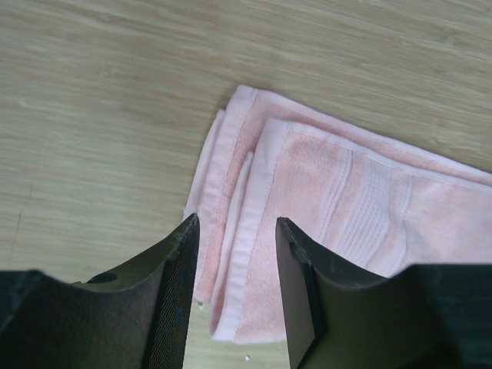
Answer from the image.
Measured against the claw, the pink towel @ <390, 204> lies right.
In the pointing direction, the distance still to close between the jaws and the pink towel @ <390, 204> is 62 millimeters.
